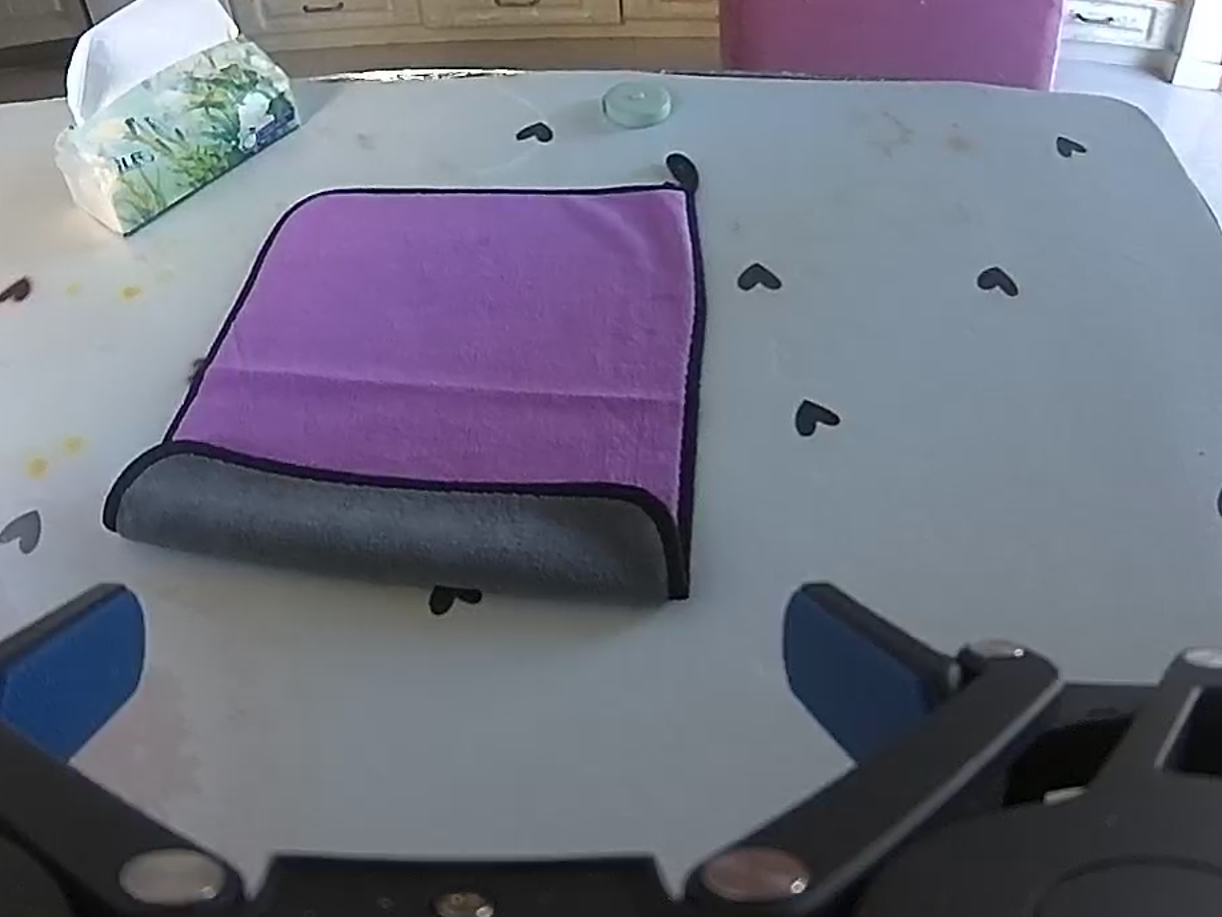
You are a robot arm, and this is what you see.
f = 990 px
Suppose the picture is rotated 270 degrees counterclockwise. Is the tissue pack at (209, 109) then in the bottom or top half?
Top.

Sweeping sideways from the photo's centre, which direction gets you to the edge without ever passing the tissue pack, left or right?
Right.

